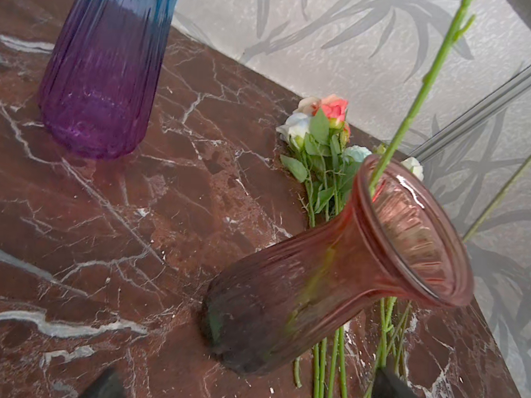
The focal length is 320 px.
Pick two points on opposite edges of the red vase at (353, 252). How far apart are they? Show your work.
Actual size ≈ 21.4 cm
Edges: (204, 303), (449, 220)
Size in the image = sqrt((449 - 204)^2 + (303 - 220)^2) = 259 px
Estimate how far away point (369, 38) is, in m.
0.67
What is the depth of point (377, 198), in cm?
23.2
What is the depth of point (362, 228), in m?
0.18
